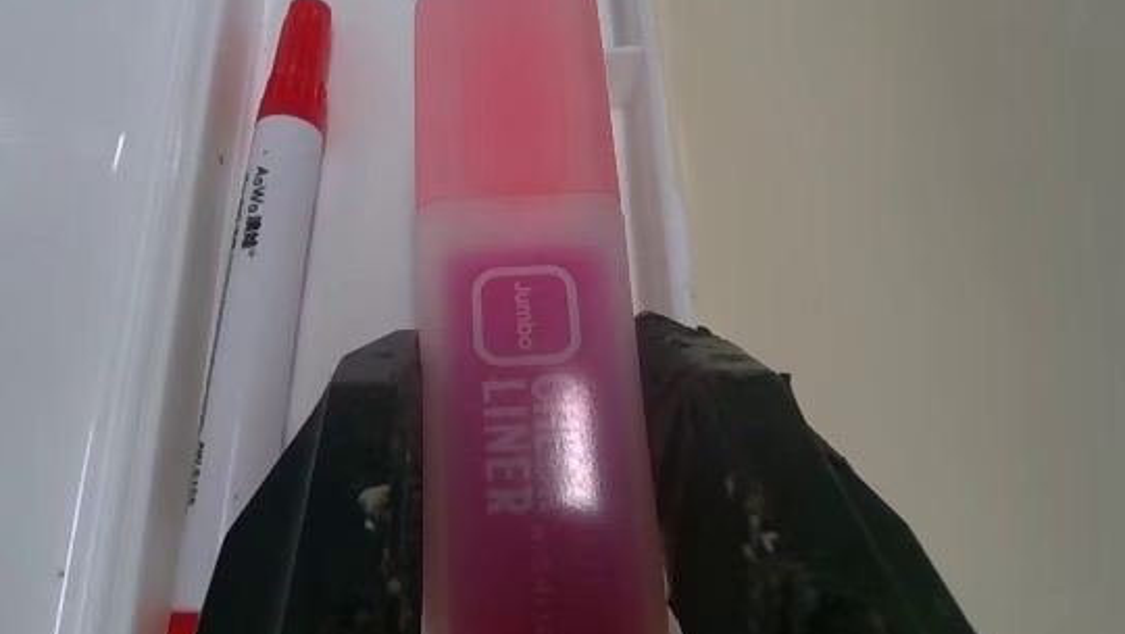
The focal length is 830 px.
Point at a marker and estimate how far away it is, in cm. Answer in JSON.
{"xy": [244, 411], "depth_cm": 13.3}
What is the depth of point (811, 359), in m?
0.13
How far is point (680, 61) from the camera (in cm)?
16.0
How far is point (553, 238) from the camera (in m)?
0.10
